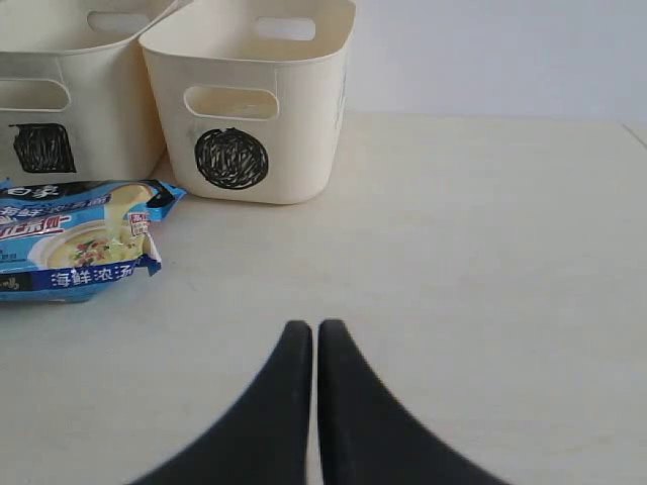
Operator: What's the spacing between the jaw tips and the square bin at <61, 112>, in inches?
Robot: About 15.2 in straight-line.
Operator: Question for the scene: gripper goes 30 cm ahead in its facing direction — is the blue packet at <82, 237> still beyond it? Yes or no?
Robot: no
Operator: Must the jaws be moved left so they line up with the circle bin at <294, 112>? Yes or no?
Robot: yes
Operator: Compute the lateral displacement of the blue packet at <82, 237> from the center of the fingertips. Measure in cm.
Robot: Maybe 16.4 cm left.
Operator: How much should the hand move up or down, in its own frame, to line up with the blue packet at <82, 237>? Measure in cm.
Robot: It's 6.1 cm down in the gripper's frame.
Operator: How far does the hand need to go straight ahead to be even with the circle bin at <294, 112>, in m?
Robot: 0.316 m more.
